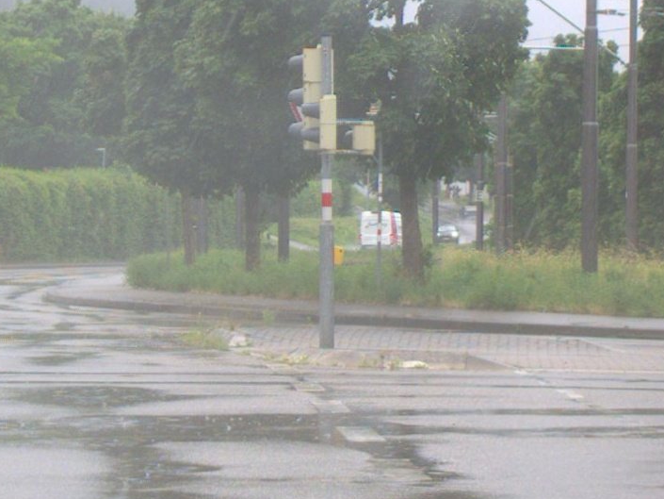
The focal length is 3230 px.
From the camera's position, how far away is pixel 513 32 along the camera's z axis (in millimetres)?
53751

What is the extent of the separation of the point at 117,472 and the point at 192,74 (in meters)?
45.4

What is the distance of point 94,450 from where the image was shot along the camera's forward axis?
1947cm

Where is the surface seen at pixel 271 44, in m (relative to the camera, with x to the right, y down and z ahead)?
(-0.99, -3.36, 53.42)

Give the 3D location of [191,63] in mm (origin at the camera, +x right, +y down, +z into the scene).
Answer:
(-2762, -3634, 63649)

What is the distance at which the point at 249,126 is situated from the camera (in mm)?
63402

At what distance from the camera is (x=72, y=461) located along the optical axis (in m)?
19.1

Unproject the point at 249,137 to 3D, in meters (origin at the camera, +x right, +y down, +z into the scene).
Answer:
(-1.62, -2.18, 63.42)

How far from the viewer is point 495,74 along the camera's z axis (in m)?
53.2

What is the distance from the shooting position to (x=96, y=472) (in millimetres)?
18443

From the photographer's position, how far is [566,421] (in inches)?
900

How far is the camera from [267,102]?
54.2 m

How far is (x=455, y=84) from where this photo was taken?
171 feet
